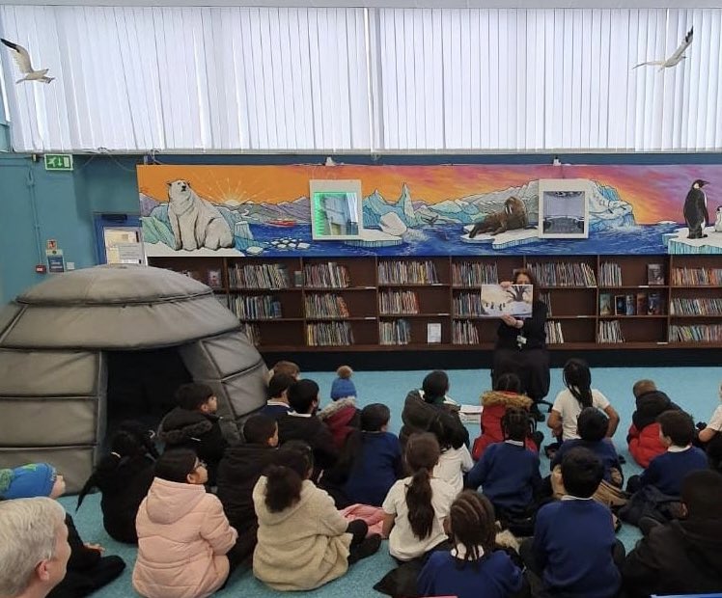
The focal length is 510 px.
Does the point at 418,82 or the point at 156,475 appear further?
the point at 418,82

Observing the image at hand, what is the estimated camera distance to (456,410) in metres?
3.93

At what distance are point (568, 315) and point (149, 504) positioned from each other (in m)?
5.62

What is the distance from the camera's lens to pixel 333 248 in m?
6.41

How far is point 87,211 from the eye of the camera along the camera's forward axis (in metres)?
7.05

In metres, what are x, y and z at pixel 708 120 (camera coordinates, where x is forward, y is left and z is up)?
(6.70, -4.57, 2.35)

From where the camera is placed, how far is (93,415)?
3.55 m

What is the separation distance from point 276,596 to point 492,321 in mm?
4839

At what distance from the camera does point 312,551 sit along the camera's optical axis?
2424 millimetres

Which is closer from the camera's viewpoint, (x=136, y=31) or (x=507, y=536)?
(x=507, y=536)

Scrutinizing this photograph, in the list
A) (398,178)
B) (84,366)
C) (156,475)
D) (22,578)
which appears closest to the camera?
(22,578)

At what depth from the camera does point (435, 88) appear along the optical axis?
22.1 ft

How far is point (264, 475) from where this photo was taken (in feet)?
7.64

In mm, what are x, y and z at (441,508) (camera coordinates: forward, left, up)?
(2408, -381, -992)

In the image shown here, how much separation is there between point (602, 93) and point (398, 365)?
4.46m

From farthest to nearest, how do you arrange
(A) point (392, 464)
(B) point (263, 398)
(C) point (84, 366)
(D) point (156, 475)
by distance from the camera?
(B) point (263, 398)
(C) point (84, 366)
(A) point (392, 464)
(D) point (156, 475)

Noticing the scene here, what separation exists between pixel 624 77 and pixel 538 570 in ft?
21.7

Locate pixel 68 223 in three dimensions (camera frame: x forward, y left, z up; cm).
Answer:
(700, 402, 104)

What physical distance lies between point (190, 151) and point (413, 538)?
5.90 meters

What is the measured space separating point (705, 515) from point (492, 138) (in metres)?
5.81

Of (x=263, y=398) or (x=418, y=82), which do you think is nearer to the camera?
(x=263, y=398)

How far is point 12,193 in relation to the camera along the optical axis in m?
6.92

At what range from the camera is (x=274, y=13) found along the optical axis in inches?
261
